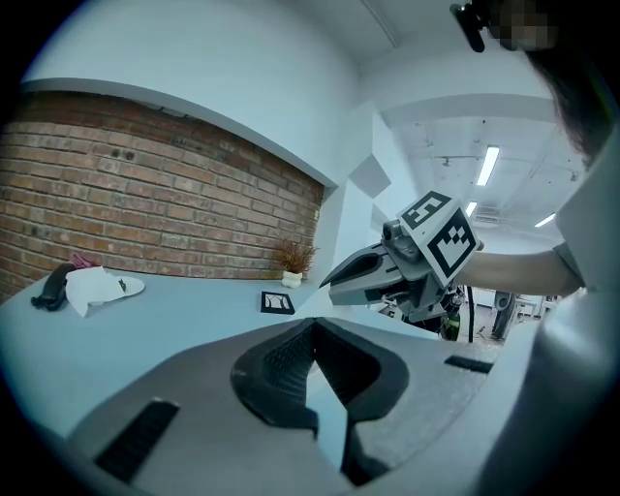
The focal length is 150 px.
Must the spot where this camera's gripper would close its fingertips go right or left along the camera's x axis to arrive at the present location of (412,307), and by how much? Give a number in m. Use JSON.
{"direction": "right", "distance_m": 0.118}

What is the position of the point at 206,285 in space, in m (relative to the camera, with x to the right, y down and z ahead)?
(-0.417, 0.152, 0.504)

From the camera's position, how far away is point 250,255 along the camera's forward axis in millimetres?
719

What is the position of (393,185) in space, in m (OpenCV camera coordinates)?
(1.113, -0.835, 1.737)

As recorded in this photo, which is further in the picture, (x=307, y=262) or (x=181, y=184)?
(x=307, y=262)

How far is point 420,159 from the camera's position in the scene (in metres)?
2.203

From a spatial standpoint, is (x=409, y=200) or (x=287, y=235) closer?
(x=287, y=235)

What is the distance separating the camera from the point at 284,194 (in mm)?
809

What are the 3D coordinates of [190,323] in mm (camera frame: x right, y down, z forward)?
(-290, 182, 269)

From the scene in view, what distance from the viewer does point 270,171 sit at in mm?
727

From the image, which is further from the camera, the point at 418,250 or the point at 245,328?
the point at 245,328

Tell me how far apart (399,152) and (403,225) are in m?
2.649

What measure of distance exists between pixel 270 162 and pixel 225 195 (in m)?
0.308

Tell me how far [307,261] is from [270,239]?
23.5 cm

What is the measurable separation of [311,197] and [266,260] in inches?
19.88

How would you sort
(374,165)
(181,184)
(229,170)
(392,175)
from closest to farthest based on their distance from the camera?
(181,184) → (229,170) → (374,165) → (392,175)

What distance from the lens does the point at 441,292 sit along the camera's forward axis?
126 millimetres

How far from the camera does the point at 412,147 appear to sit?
2.019 metres

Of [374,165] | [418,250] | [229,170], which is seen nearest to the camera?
[418,250]

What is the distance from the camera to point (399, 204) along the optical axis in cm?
194.9

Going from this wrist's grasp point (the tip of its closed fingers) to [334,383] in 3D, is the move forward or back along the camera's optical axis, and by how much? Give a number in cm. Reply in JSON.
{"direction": "back", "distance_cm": 3.4}

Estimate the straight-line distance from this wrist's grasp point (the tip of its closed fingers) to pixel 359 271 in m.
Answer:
0.120

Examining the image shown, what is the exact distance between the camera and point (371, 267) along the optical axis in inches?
7.91

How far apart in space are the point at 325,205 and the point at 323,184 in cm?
14.6

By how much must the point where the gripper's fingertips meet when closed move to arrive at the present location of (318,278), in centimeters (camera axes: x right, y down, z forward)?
(3.8, 15.1, 83.3)

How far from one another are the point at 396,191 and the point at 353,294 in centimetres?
220.6

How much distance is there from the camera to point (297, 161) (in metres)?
0.715
